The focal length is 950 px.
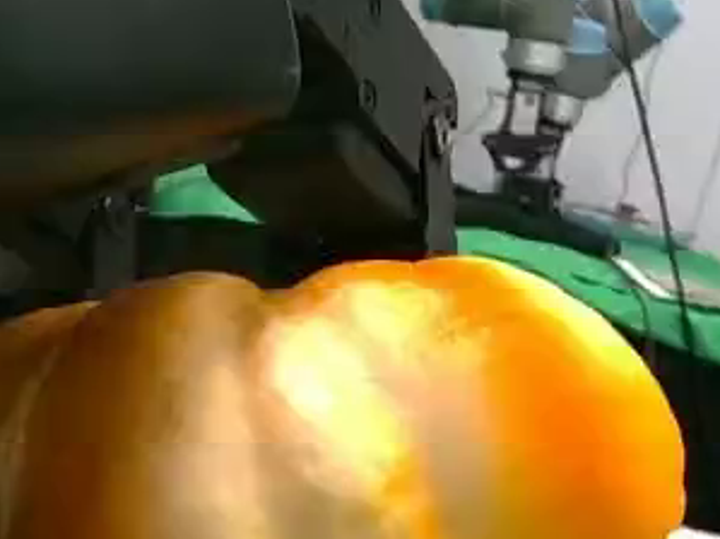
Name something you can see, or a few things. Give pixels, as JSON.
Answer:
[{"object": "roll", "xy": [304, 470]}]

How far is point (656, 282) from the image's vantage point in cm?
92.4

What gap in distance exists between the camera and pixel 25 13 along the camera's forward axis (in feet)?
0.22

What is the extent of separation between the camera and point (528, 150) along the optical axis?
1358 millimetres

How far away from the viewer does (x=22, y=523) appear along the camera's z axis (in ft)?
0.30

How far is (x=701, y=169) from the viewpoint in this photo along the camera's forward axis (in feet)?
6.55

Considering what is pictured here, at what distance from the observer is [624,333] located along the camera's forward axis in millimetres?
824
